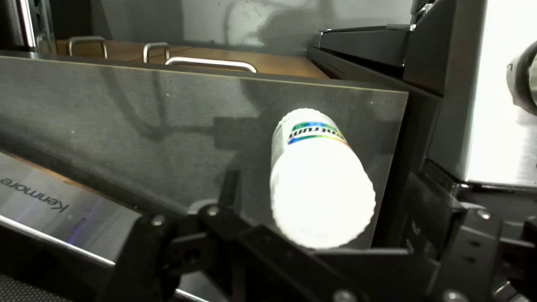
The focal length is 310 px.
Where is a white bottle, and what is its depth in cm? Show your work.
Pixel: (321, 186)
Endpoints: (270, 180), (366, 175)
Size in the image = √((366 - 270)² + (180 - 175)²) = 96 px
Real size ≈ 5.4 cm
Depth = focal length × real size / size in the image = 310 × 5.4 / 96 = 17.4 cm
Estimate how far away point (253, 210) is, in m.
0.284
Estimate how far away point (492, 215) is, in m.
0.114
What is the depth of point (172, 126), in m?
0.258
